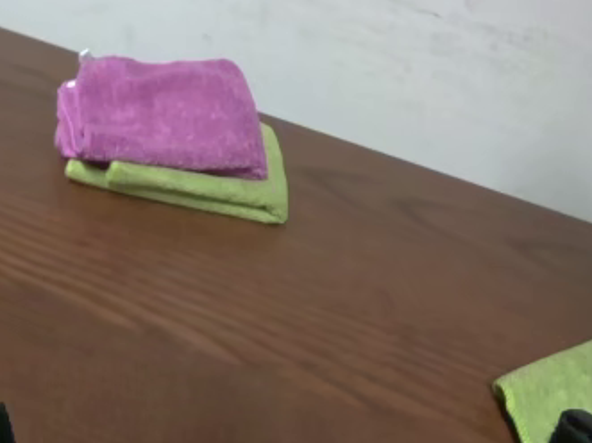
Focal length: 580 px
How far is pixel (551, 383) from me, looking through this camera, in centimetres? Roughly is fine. 37
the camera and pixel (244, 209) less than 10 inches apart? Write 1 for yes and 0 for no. 0
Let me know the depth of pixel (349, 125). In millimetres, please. 654
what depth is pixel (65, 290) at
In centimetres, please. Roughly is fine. 33
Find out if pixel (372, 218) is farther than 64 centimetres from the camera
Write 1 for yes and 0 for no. 0
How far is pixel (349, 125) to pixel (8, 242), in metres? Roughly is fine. 0.40
